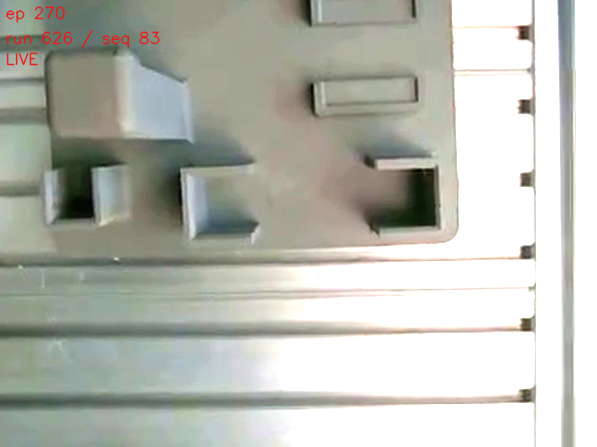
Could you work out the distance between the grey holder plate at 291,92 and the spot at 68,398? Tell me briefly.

Estimated: 21.1 cm.

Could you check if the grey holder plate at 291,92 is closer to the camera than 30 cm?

no

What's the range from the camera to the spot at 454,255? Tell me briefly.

Depth: 37.2 cm.

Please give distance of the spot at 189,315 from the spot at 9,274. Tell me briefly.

roughly 10.3 cm

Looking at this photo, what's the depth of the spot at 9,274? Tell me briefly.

The depth is 37.9 cm.

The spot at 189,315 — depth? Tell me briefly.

The camera is 37.9 cm from the spot at 189,315.

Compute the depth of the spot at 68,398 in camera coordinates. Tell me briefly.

Estimated at 38.7 cm.

